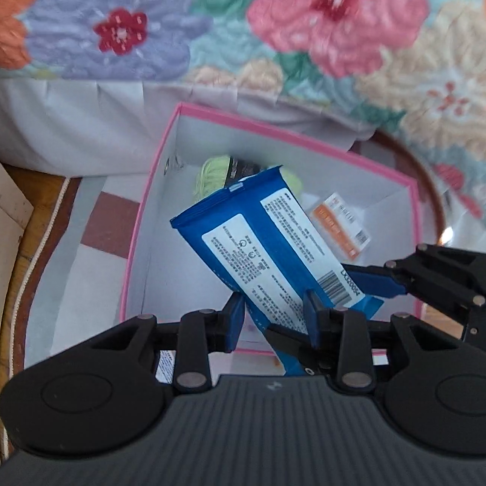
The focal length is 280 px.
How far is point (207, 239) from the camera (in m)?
0.16
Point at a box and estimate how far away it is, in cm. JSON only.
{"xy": [168, 283], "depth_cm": 28.6}
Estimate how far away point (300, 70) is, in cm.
25.6
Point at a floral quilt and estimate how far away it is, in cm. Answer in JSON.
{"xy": [469, 82], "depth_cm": 16.7}
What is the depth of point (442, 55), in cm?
16.3
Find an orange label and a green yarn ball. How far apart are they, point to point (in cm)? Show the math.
Orange label: pixel (325, 216), depth ≈ 34.2 cm
Green yarn ball: pixel (212, 176), depth ≈ 27.3 cm
Offset across the image ≈ 13.0 cm
Depth offset = 34.2 − 27.3 = 6.9 cm
Distance = √(offset across the image² + depth offset²) = √(13.0² + 6.9²) = 14.7 cm
